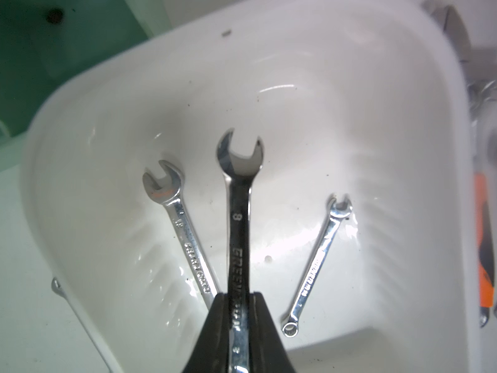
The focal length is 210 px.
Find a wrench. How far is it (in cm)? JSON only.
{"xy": [341, 210], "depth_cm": 14.3}
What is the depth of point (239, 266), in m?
0.088
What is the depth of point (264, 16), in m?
0.064
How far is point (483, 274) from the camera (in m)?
0.135
